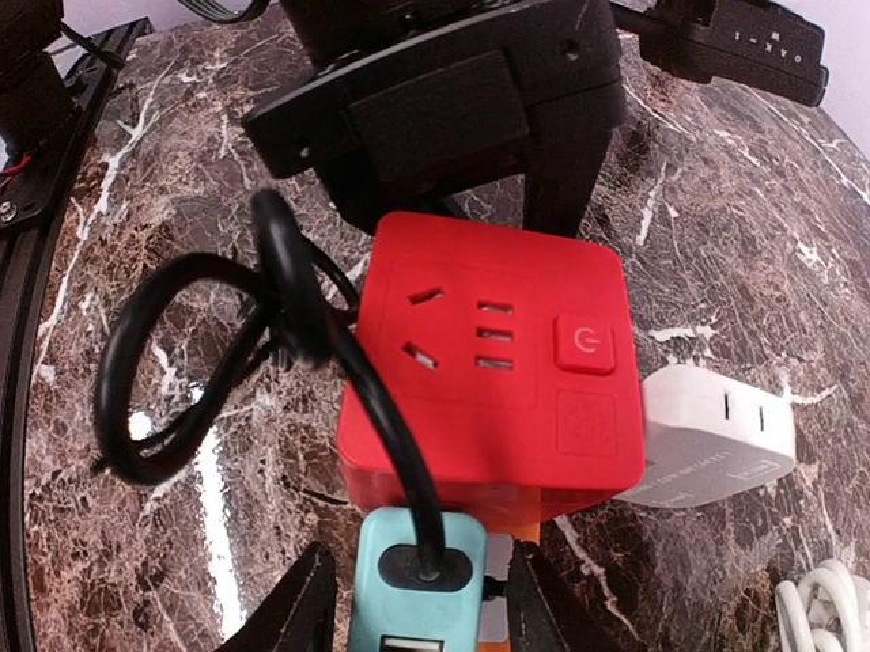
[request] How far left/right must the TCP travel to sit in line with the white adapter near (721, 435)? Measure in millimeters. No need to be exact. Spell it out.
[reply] sixty-six millimetres right
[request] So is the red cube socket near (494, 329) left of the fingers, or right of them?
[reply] right
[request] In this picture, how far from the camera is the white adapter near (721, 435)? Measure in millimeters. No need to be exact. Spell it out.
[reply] eighty-eight millimetres
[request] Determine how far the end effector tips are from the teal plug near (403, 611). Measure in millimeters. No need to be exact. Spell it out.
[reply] nineteen millimetres
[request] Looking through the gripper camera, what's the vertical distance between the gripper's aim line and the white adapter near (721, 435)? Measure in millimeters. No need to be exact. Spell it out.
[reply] twenty-eight millimetres up
